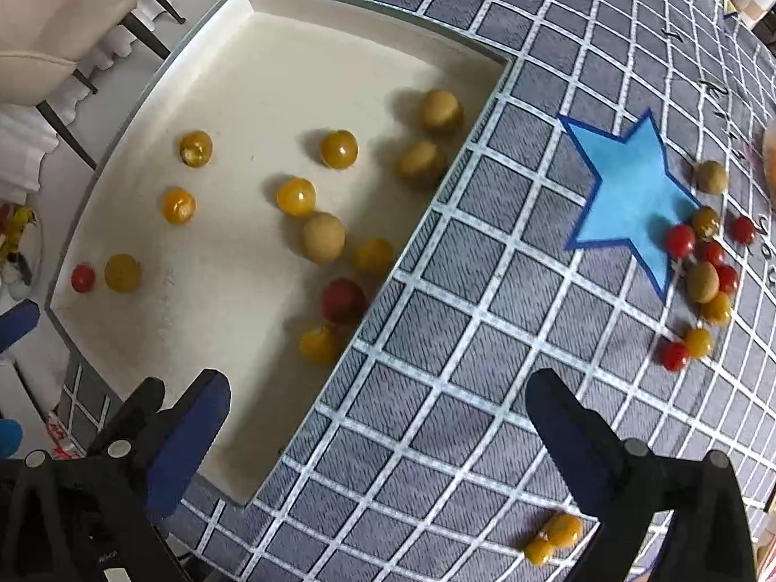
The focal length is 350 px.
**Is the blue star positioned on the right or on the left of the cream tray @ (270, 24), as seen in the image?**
right

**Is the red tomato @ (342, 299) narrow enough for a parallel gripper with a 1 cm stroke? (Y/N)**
N

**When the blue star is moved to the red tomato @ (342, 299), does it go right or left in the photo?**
left

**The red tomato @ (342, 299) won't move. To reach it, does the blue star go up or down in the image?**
down

